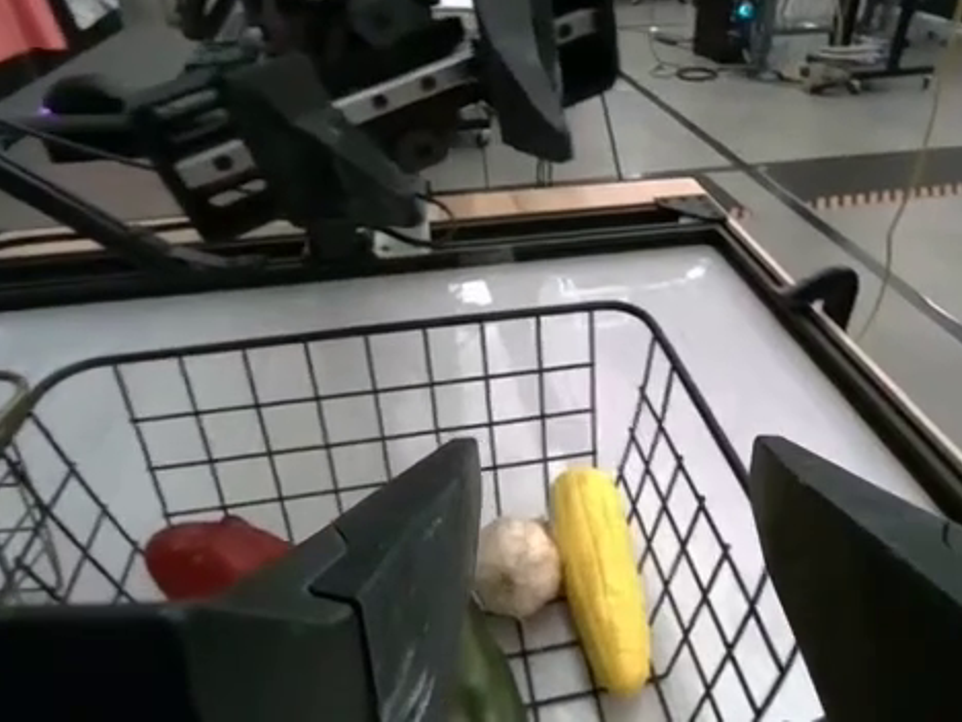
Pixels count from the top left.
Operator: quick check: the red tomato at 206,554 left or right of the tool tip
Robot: left
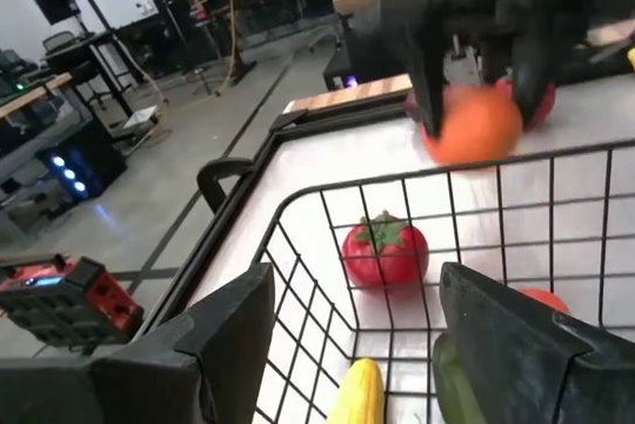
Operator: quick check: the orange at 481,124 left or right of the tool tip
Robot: right
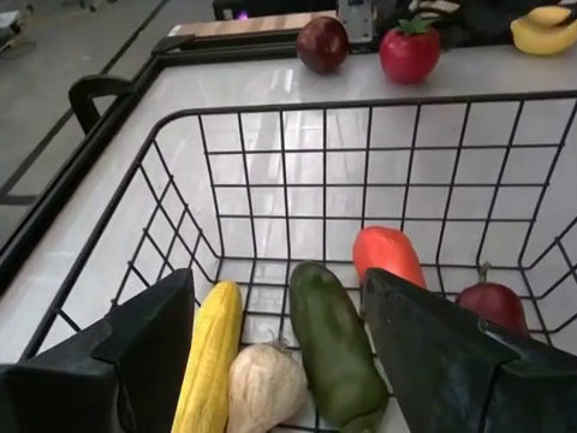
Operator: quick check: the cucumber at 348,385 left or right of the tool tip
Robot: right
